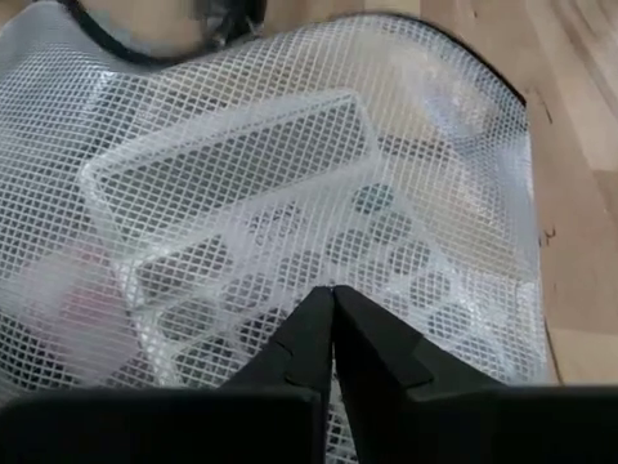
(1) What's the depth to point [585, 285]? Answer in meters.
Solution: 0.195 meters
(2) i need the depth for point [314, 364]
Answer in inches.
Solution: 2.5 inches
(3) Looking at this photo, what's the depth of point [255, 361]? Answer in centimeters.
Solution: 6.5 centimeters
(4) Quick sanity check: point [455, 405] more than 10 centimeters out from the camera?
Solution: no
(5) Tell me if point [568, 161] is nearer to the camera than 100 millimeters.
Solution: no
